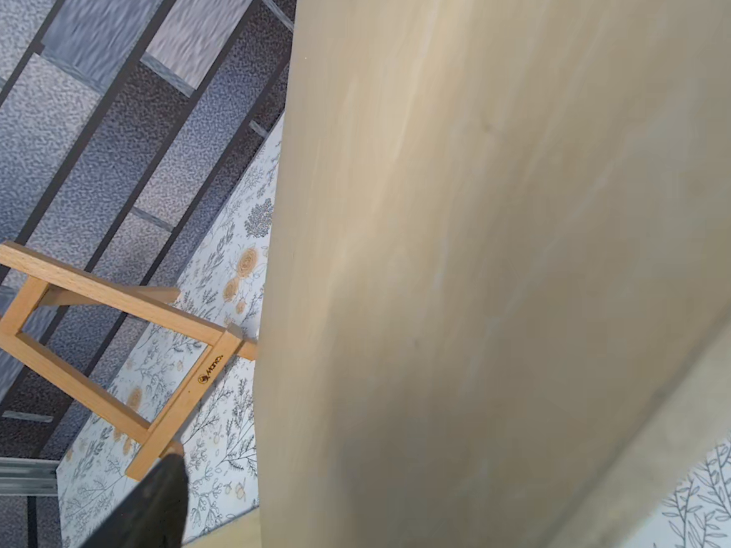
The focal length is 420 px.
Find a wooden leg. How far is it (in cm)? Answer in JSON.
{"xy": [216, 353], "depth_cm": 45.0}
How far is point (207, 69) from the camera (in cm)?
62.1
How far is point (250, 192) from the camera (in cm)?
62.9
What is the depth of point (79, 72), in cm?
53.9
